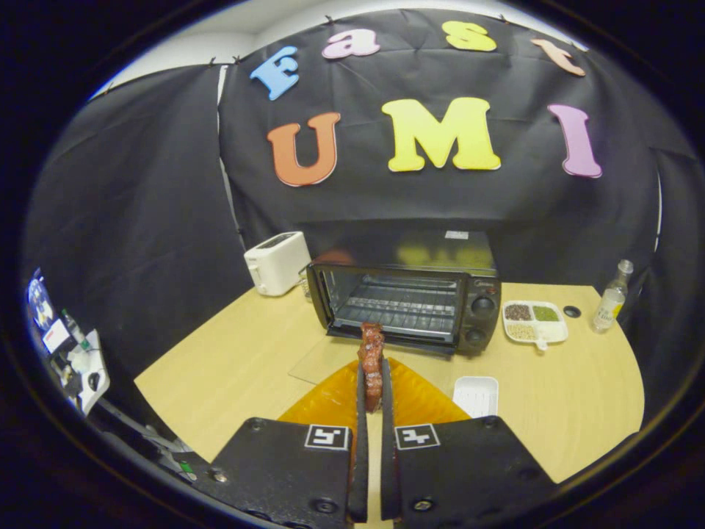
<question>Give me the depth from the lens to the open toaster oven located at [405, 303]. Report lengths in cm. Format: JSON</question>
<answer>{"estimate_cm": 52}</answer>
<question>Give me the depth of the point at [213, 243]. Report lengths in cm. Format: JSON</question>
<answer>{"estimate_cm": 93}</answer>
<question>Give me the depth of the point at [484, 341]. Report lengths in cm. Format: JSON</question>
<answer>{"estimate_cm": 34}</answer>
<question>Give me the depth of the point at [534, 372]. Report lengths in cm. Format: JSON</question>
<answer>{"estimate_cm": 29}</answer>
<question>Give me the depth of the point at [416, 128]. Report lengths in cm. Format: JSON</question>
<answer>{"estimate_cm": 61}</answer>
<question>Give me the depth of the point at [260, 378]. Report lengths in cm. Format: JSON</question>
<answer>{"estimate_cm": 40}</answer>
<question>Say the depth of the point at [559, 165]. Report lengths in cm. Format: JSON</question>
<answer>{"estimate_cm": 44}</answer>
